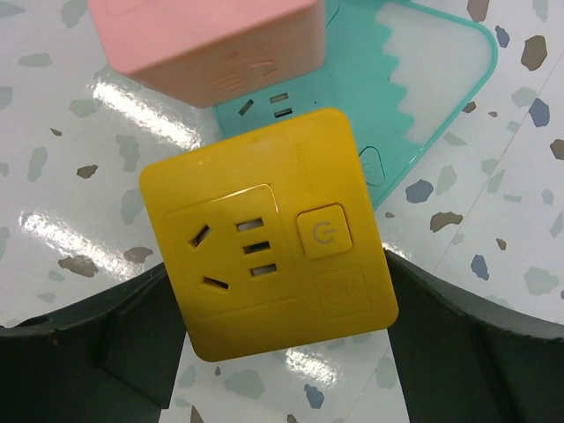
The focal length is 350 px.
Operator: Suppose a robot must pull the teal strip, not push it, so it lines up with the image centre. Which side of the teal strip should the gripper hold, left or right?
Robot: left
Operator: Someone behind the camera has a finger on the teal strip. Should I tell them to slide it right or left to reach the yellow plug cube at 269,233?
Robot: left
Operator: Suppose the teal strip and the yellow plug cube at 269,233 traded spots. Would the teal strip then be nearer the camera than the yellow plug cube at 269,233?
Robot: yes
